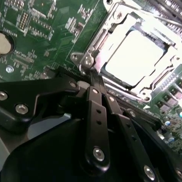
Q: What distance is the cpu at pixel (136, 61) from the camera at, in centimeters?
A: 14.3 centimeters.
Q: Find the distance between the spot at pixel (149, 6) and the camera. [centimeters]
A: 12.4 centimeters.
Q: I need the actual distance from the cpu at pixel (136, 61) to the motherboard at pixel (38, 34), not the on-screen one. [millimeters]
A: 95 millimeters.
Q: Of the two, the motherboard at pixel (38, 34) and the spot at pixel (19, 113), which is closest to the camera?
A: The spot at pixel (19, 113).
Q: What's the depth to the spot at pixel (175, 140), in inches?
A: 8.5 inches.
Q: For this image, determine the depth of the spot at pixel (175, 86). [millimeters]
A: 168 millimeters.
